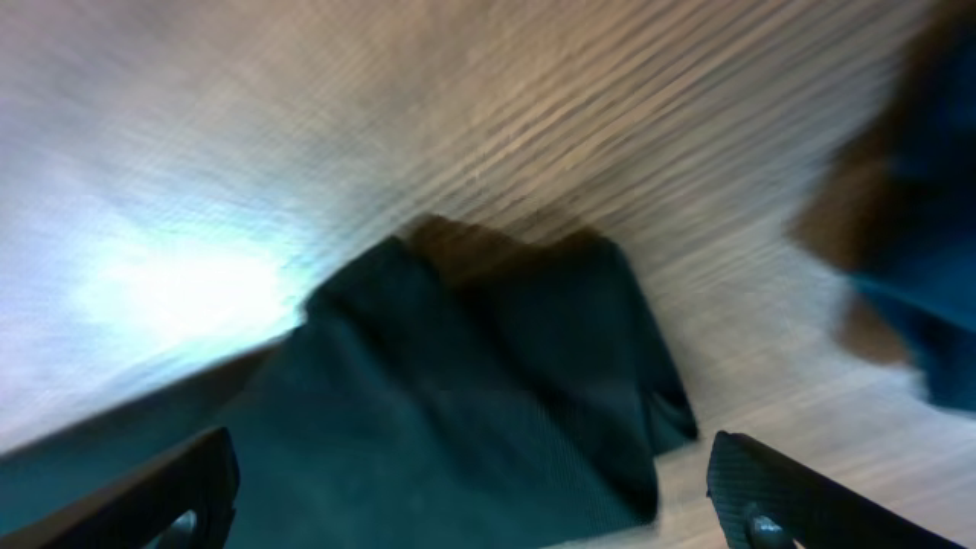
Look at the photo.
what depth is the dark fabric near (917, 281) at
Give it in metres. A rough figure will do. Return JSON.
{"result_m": 0.11}
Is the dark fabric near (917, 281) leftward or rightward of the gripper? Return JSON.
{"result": "right"}
